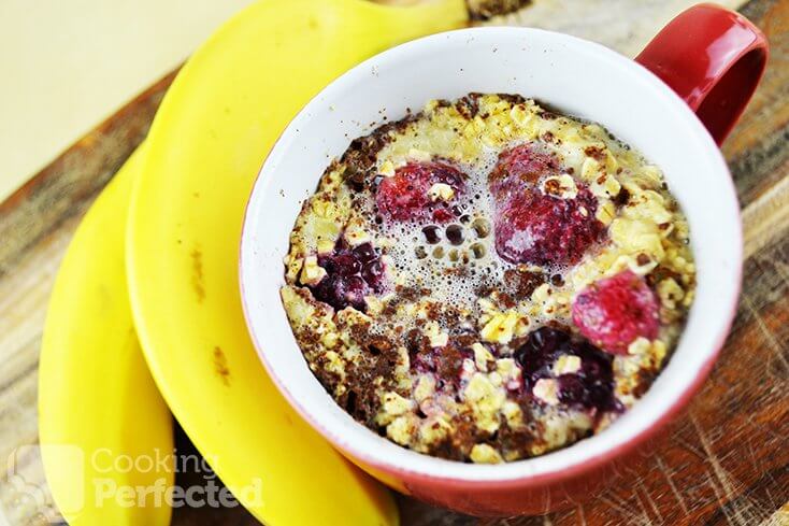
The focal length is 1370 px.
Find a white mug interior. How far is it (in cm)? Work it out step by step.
Location: (536, 80)
Edges: (244, 243), (730, 179)
Apparent size = √((730 - 244)² + (243 - 179)²) = 490 px
True size ≈ 9.8 cm
Distance = focal length · true size / apparent size = 1370 · 9.8 / 490 = 27.4 cm
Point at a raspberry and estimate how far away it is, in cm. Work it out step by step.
Location: (546, 227)
Edges: (496, 233), (601, 223)
Apparent size = √((601 - 496)² + (233 - 223)²) = 105 px
True size ≈ 2.1 cm
Distance = focal length · true size / apparent size = 1370 · 2.1 / 105 = 27.4 cm
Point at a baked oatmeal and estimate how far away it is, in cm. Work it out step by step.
Location: (488, 278)
Edges: (282, 297), (691, 261)
Apparent size = √((691 - 282)² + (297 - 261)²) = 411 px
True size ≈ 8.1 cm
Distance = focal length · true size / apparent size = 1370 · 8.1 / 411 = 27.0 cm
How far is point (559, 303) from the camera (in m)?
0.265
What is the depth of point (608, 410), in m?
0.252
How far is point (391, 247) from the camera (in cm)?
28.0
